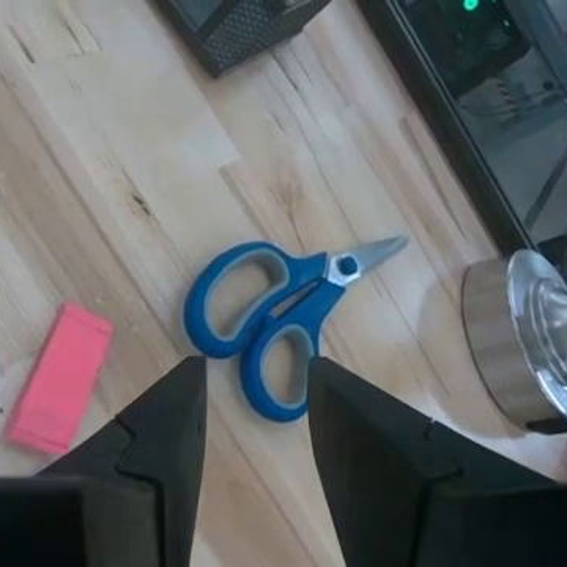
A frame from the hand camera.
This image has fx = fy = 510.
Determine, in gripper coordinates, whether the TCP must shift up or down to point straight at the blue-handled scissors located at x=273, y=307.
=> It's down.
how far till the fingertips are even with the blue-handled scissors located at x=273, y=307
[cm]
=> 11.4 centimeters forward.
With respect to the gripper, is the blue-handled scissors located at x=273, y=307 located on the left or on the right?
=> The answer is right.
